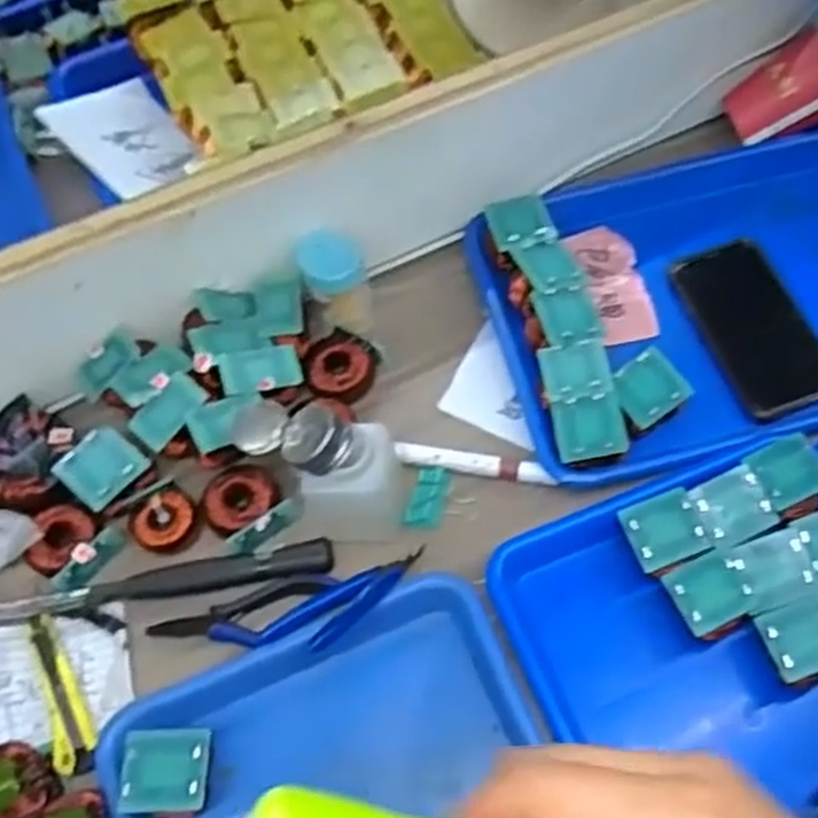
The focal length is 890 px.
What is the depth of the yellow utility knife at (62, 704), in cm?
55.9
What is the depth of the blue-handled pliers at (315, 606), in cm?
57.1
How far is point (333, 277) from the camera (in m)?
0.613
